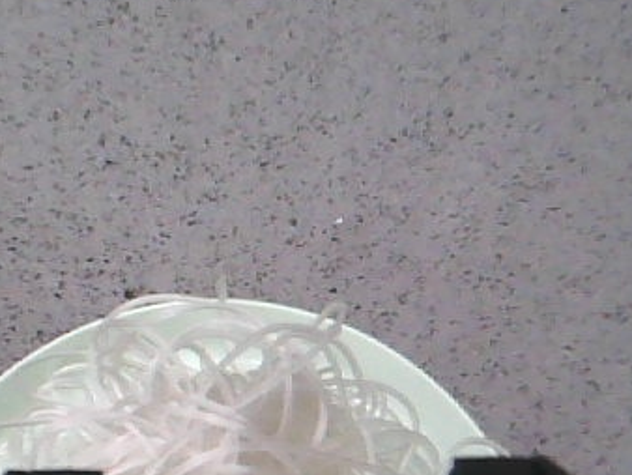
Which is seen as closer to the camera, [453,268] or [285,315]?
[285,315]

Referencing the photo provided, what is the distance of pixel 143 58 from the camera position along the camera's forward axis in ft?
1.208

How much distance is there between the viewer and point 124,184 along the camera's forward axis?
0.334 meters

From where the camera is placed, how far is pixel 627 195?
1.170 ft

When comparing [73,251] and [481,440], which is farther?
[73,251]

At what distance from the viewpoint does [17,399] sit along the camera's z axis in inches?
10.47

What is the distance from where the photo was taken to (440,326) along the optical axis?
1.035 ft

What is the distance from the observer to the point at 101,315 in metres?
0.304

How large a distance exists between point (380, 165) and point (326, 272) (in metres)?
0.053

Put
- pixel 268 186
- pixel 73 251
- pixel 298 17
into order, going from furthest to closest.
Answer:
pixel 298 17 > pixel 268 186 > pixel 73 251

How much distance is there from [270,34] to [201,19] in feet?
0.096

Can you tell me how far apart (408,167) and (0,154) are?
0.152 metres

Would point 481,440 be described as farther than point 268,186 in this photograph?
No

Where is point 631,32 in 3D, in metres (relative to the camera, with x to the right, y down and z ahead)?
(0.132, -0.086, 0.405)

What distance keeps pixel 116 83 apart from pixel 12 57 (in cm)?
4.3

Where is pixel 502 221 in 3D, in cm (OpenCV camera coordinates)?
(6.8, -0.6, 34.3)

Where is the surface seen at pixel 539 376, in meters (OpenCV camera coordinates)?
(0.074, 0.046, 0.309)

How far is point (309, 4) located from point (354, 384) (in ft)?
0.592

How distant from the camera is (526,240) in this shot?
34.0 centimetres

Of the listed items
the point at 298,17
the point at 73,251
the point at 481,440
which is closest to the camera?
the point at 481,440

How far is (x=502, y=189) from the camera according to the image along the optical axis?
35.1cm

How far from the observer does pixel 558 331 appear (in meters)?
0.320

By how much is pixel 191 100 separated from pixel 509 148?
12.4cm
